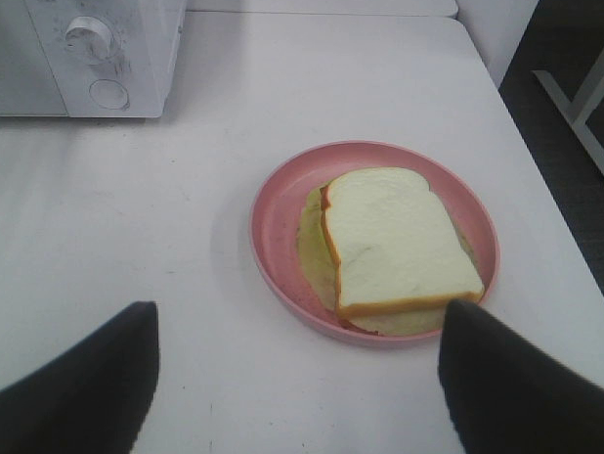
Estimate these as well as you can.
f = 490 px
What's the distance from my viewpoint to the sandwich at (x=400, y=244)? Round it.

I'd estimate 38 cm.

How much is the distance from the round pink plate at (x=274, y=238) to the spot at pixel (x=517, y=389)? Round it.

They're about 35 cm apart.

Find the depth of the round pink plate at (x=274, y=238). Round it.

Somewhere near 43 cm.

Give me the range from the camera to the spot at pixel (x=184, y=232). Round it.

Estimated at 44 cm.

